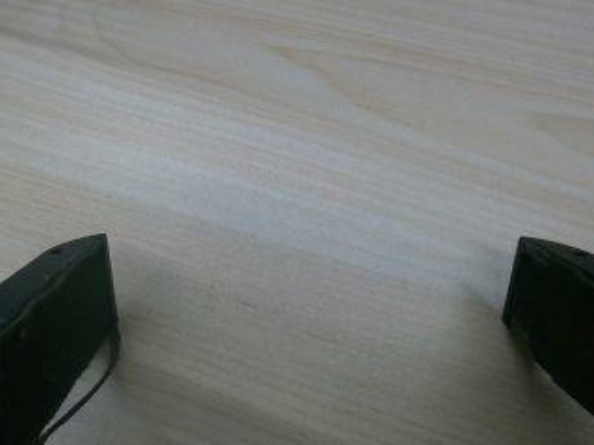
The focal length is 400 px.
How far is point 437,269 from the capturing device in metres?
0.107

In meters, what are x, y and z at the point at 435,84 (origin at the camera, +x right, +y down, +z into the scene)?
(0.046, -0.046, 0.137)

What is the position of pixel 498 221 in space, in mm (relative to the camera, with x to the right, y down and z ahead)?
(55, 0, 114)

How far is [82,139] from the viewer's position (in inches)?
4.73

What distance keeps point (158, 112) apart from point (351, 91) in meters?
0.063

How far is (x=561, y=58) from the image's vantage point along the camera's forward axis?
0.145m

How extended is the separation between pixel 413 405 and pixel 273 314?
37 mm

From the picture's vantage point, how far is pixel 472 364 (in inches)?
3.80

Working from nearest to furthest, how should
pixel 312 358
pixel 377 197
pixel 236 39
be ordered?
1. pixel 312 358
2. pixel 377 197
3. pixel 236 39

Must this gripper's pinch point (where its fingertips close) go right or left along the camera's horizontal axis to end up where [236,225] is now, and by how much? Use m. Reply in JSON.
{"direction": "left", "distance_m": 0.018}

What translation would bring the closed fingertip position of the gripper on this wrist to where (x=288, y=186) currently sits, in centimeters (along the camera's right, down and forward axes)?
(-0.4, -1.7, 0.3)

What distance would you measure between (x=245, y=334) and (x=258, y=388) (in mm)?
13

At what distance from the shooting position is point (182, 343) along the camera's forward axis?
0.311 feet

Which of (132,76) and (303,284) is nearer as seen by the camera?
(303,284)

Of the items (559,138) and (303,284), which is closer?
(303,284)

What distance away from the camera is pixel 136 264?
4.06 inches

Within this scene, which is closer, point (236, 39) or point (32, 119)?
point (32, 119)

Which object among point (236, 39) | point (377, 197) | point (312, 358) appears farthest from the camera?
point (236, 39)

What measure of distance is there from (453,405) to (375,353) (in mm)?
20

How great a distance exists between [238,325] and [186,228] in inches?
1.19

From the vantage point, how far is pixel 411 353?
0.318ft

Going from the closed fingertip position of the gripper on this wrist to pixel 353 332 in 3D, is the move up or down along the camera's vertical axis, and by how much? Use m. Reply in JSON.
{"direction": "down", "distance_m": 0.020}

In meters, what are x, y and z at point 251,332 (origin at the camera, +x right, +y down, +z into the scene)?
(-0.011, 0.027, 0.097)

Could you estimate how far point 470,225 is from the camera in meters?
0.113

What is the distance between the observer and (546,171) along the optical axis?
0.123m

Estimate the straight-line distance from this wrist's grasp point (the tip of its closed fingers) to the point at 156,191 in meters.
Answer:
0.045
